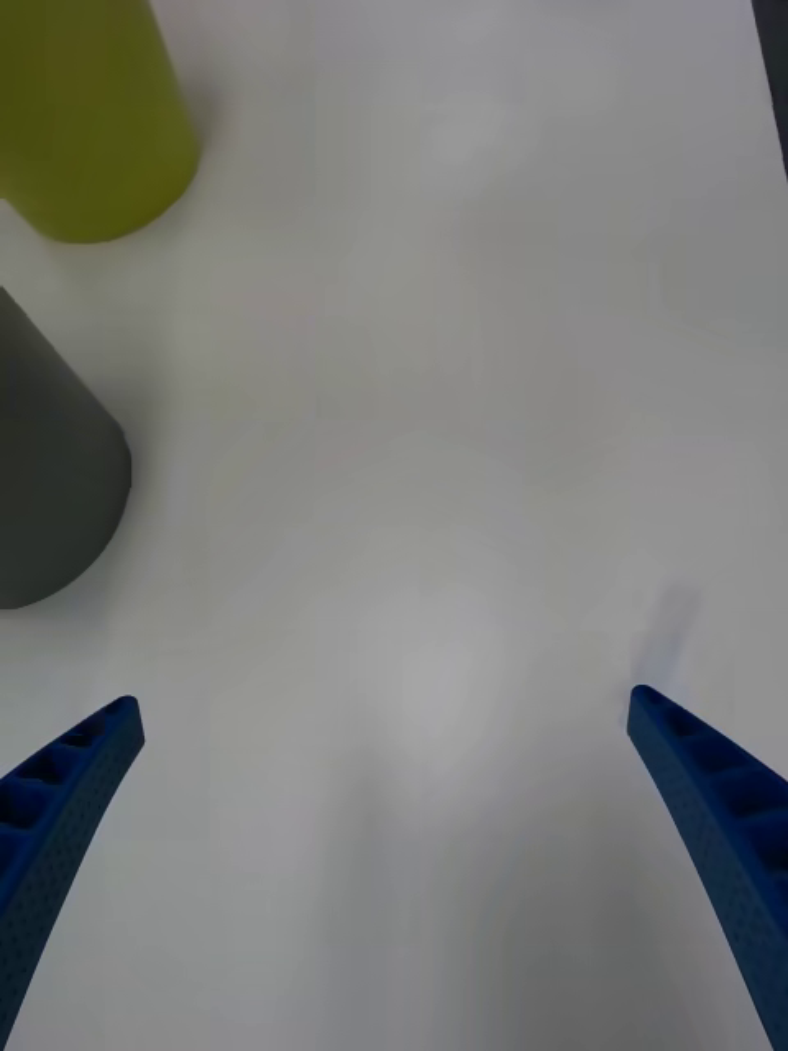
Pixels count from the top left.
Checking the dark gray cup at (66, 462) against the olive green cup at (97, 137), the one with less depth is the dark gray cup.
